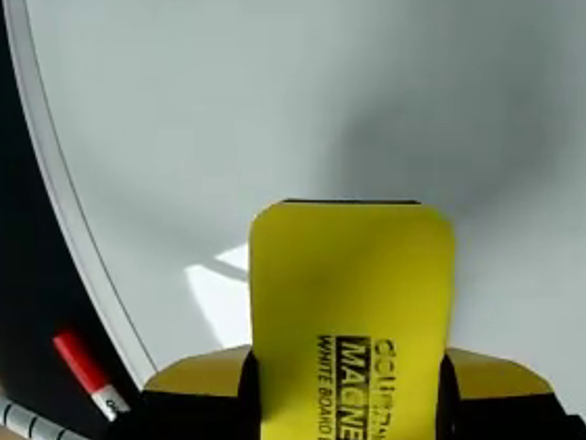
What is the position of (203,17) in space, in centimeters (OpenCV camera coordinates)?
(-4.2, -8.8, 17.8)

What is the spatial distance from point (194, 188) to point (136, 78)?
0.06m

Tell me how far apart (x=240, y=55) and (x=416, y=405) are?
151 mm

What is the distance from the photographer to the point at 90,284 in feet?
0.69

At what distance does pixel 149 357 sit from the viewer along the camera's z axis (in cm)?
21.2

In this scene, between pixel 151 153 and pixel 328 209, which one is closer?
pixel 328 209

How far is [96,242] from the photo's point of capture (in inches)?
8.07

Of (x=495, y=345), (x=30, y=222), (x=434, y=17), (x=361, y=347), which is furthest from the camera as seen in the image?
(x=30, y=222)

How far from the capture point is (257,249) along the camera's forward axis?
0.329ft

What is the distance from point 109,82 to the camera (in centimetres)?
19.0

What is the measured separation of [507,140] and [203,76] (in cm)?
13.5

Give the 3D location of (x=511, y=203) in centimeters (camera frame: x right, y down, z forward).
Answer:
(9.4, -0.5, 17.3)

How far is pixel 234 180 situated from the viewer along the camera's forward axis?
18.8 cm

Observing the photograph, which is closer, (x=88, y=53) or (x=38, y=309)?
(x=88, y=53)

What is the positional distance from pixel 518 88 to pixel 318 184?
9.6cm

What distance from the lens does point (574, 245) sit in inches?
6.77

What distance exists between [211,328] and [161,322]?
26 millimetres

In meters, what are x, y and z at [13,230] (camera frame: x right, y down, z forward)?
(-0.161, 0.011, 0.217)

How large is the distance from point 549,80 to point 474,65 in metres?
0.04

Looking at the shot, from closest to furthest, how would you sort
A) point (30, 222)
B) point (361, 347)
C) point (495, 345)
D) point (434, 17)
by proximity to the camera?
point (361, 347), point (434, 17), point (495, 345), point (30, 222)

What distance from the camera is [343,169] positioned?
0.18 meters

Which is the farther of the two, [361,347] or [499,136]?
[499,136]

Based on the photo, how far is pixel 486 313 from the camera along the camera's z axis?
183 mm
